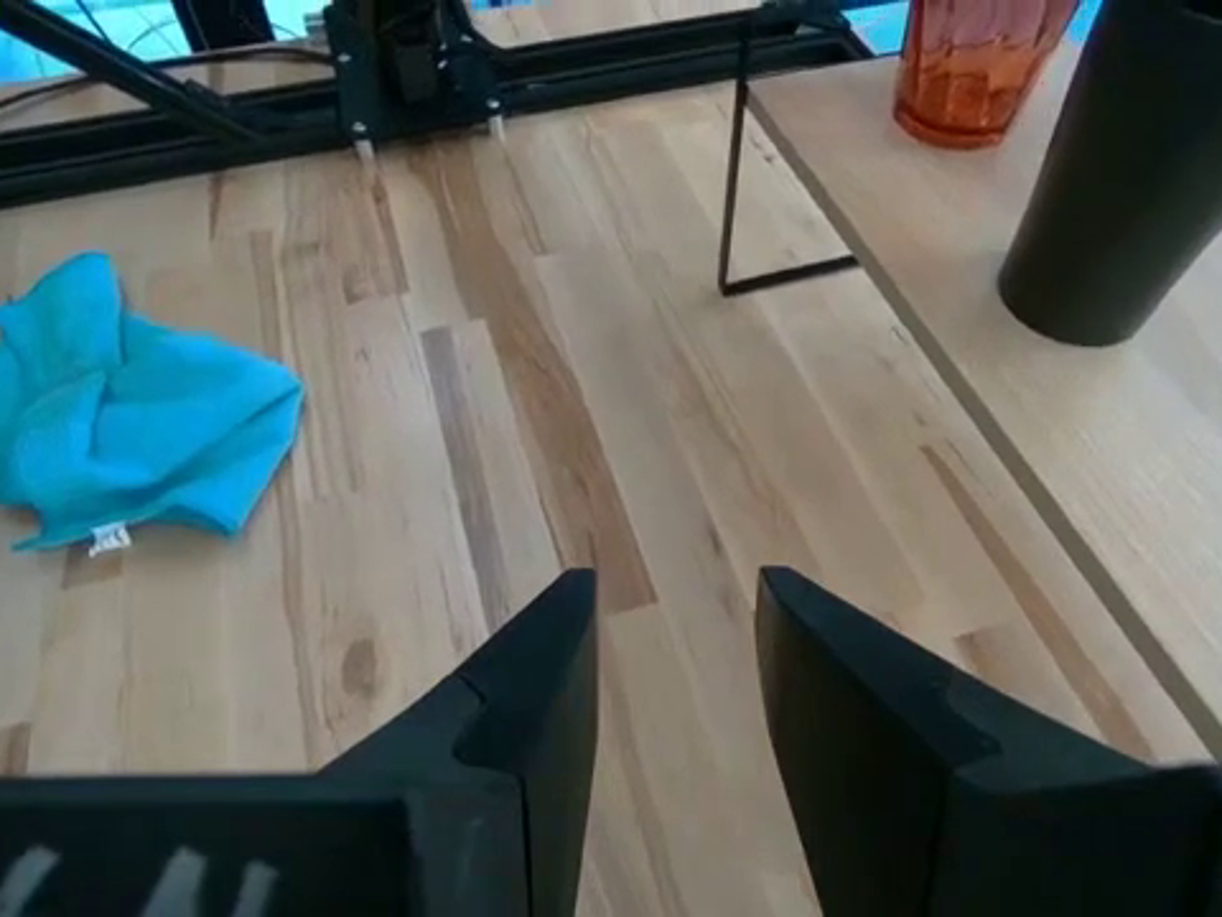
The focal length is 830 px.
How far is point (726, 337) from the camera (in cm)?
54.4
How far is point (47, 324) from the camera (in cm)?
52.6
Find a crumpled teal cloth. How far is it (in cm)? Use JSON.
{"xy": [98, 408], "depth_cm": 46.5}
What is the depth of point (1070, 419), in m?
0.31
